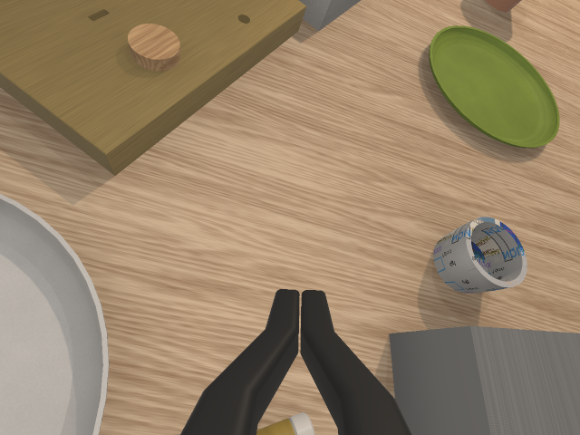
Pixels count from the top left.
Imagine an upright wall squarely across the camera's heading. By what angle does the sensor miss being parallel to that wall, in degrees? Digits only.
62
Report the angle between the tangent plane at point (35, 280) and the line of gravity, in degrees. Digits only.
90
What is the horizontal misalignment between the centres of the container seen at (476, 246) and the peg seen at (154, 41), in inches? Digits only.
9
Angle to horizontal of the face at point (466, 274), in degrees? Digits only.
89
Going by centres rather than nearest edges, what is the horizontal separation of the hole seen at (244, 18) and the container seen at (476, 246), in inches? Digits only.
9
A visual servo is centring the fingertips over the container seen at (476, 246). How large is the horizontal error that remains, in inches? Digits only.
5
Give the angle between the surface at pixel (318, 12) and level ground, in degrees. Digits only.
90
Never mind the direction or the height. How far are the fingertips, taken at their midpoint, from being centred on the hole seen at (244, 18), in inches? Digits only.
8
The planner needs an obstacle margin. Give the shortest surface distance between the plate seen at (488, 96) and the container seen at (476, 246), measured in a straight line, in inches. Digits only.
4
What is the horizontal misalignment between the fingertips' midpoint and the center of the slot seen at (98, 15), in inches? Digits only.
8
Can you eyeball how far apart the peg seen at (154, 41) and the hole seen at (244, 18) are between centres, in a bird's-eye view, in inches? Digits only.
3
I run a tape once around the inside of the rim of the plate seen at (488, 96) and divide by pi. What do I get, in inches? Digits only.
5
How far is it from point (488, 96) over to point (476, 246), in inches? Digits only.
7
